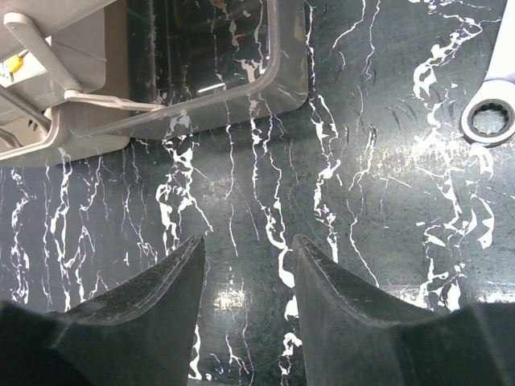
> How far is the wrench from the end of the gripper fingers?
8.8 inches
